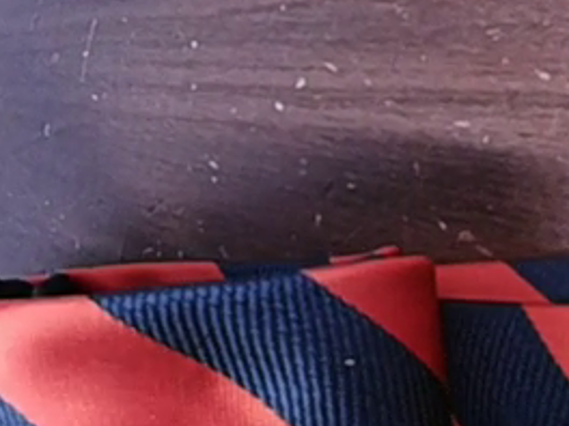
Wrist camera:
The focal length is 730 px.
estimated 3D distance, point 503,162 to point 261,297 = 5.0 centimetres
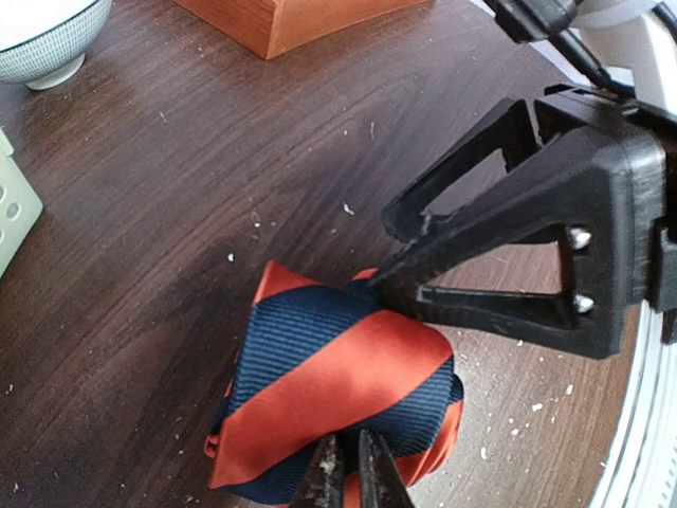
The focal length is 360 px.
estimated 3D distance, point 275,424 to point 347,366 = 2.4 centimetres
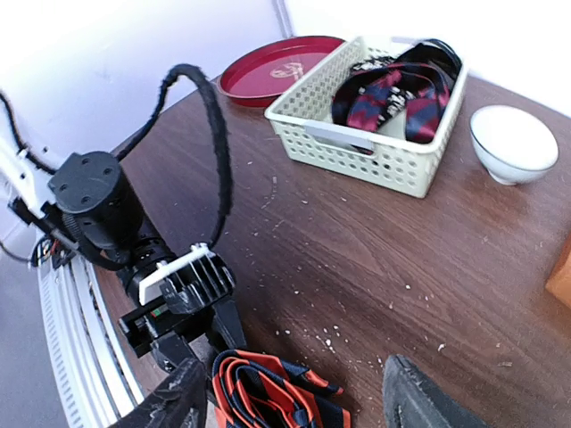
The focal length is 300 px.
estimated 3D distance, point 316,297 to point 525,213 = 25.6 centimetres
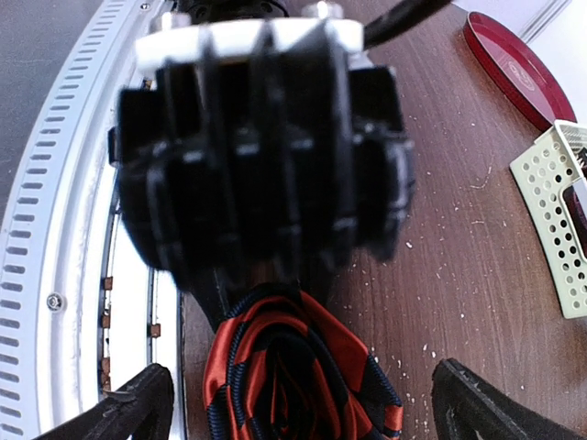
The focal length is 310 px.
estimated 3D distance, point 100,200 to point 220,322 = 11.8 centimetres
